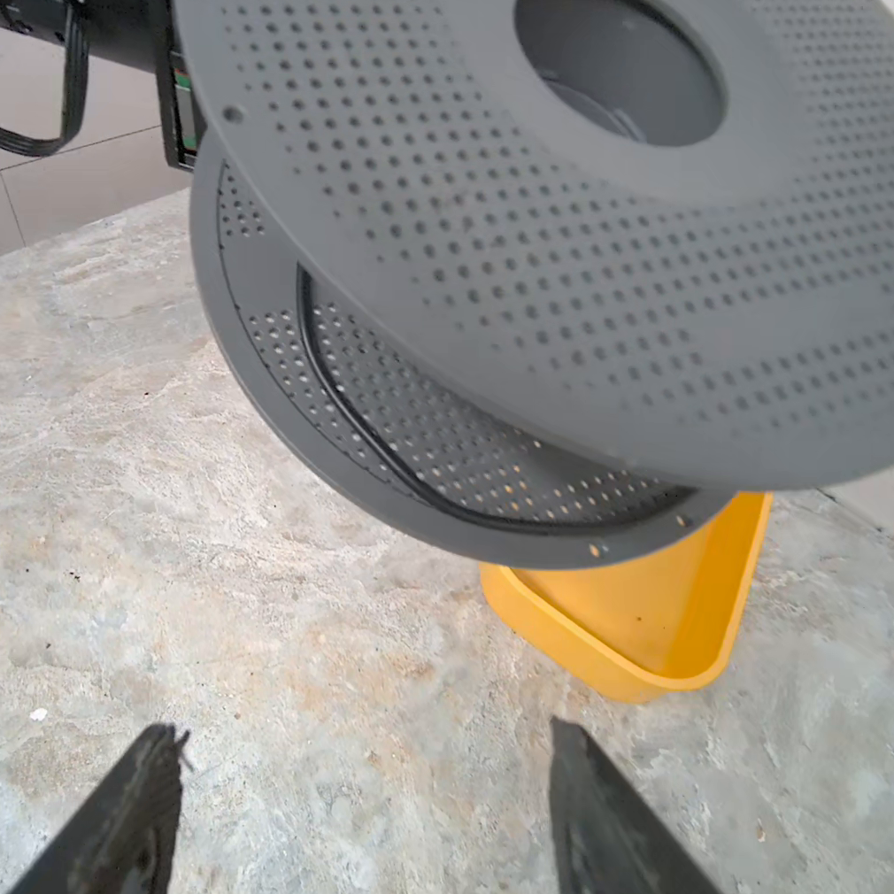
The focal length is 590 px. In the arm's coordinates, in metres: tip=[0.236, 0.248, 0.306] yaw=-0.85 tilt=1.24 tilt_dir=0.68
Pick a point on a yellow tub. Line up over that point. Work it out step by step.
Yellow tub: pixel (648, 628)
Going straight down, the gripper lands: below the picture
Offset right in the picture ≈ 0.249 m
Offset up in the picture ≈ 0.170 m
Picture right, in the arm's axes = (cos(yaw), sin(yaw)) = (cos(-0.85), sin(-0.85)) = (0.660, -0.751)
Picture up, in the arm's axes = (-sin(yaw), cos(yaw)) = (0.751, 0.660)
Move = offset right · picture right + offset up · picture up = 0.249 · (0.660, -0.751) + 0.170 · (0.751, 0.660) = (0.292, -0.075) m
Target = tip + move = (0.236, 0.248) + (0.292, -0.075) = (0.528, 0.173) m
Length of the move = √(0.292² + (-0.075)²) = 0.301 m
Lined up before moving (within 0.02 m)? 0.301 ≥ 0.02, so no
